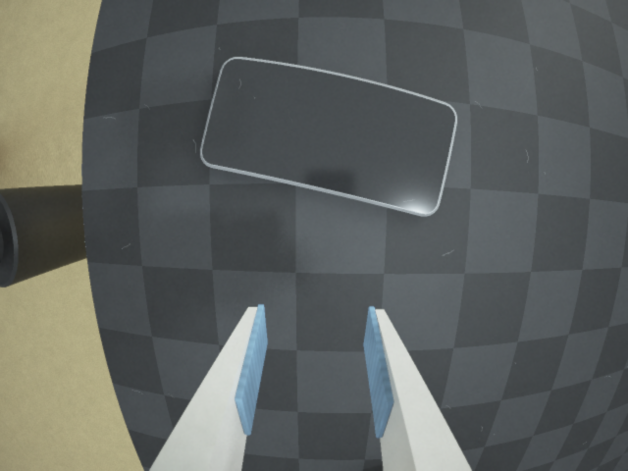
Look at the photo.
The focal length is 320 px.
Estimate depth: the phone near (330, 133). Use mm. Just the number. 175
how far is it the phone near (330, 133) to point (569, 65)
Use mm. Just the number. 194
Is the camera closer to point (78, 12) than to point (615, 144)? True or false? false
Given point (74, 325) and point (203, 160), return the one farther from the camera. point (74, 325)
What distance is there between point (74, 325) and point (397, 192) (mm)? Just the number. 1490
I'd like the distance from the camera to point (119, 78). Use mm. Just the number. 183
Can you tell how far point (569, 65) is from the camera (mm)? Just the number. 164
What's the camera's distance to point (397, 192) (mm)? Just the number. 179
